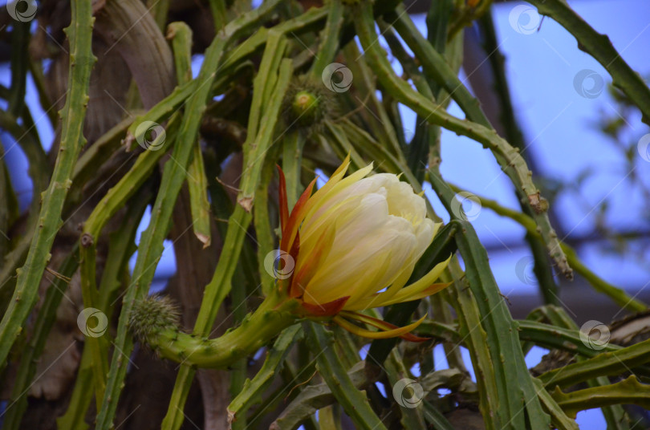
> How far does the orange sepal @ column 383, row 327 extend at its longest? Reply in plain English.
The physical length of the orange sepal @ column 383, row 327 comes to roughly 0.079 meters.
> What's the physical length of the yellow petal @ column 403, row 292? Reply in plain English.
Taking its longest dimension, the yellow petal @ column 403, row 292 measures about 0.095 meters.
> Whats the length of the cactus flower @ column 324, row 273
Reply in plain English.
At full length, the cactus flower @ column 324, row 273 measures close to 0.241 meters.
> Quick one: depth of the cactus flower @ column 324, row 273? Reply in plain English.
The estimated depth of the cactus flower @ column 324, row 273 from the camera is 0.788 meters.
